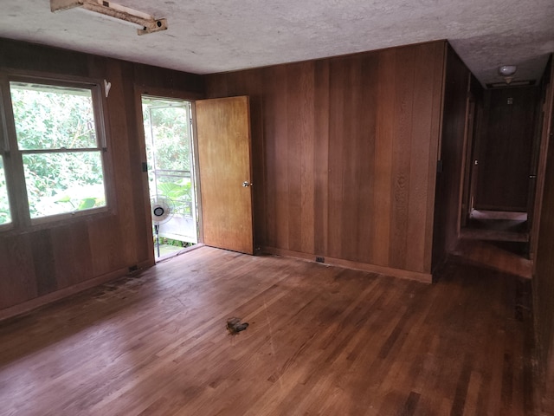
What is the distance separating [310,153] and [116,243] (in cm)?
244

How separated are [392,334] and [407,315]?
39cm

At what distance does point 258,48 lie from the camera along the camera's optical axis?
3508 millimetres

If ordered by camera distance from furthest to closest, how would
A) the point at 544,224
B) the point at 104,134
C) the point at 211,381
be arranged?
1. the point at 104,134
2. the point at 544,224
3. the point at 211,381

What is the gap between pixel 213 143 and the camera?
483 cm

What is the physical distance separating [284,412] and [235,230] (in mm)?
3025

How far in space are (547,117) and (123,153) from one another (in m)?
4.67

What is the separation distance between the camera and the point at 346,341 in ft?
8.69

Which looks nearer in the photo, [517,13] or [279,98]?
[517,13]

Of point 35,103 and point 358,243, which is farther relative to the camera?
point 358,243

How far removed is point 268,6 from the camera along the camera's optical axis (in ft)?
7.88

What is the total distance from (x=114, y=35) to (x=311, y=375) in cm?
307

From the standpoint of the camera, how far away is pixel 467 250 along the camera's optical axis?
188 inches

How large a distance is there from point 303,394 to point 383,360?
0.65 metres

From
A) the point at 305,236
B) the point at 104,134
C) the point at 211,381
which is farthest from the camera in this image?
the point at 305,236

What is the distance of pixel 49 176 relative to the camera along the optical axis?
11.2 feet

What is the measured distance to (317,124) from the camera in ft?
13.7

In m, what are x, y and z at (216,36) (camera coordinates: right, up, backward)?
(-0.52, 1.48, -3.09)

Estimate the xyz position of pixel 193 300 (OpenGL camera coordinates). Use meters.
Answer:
(-0.79, -0.88, -3.40)

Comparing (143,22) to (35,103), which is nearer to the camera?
(143,22)

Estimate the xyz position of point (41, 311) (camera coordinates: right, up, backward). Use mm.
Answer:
(-2137, -941, -3250)

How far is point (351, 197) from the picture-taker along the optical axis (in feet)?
13.4

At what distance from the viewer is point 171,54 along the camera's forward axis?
145 inches
